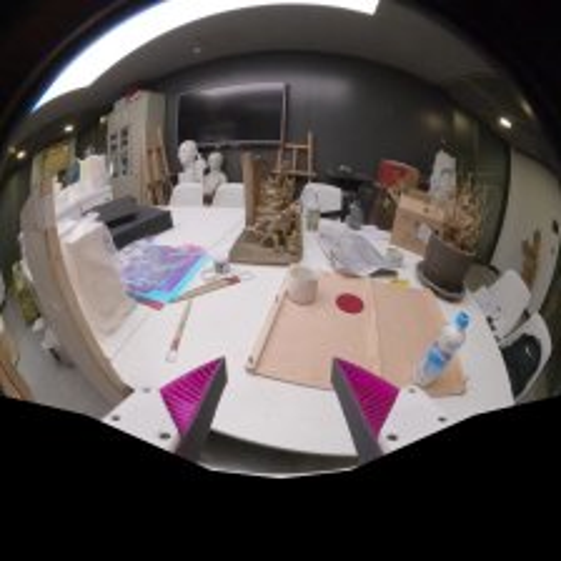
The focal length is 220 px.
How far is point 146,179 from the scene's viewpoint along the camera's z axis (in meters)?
2.210

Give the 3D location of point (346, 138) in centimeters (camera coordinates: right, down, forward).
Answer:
(77.5, -167.4, 213.1)

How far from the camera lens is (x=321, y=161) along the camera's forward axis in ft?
7.704

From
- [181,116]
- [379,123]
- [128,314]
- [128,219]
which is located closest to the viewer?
[128,314]

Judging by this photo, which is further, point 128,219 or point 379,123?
point 379,123

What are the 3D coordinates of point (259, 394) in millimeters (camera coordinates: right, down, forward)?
(-45, 230, 393)

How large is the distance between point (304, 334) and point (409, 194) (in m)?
1.050

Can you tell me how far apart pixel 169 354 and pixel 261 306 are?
0.288 m

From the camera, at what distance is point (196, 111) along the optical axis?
2.058 metres

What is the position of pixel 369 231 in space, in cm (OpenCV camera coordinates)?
(51.2, -27.9, 118.9)

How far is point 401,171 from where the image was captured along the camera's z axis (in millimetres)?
1793

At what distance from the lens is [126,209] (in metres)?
0.892

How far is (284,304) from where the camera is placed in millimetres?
628

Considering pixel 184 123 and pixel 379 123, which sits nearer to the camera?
pixel 379 123

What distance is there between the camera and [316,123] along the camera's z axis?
208.9 centimetres

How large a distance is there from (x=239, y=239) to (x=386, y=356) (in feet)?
2.388

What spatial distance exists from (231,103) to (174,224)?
2.032 m

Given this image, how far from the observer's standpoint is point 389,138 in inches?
78.87

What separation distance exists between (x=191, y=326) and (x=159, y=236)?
2.339 feet

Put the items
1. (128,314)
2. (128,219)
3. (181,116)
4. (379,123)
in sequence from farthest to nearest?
(181,116)
(379,123)
(128,219)
(128,314)

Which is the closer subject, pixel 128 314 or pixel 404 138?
pixel 128 314

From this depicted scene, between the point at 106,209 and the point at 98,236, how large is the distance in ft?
2.323

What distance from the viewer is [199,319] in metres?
0.555
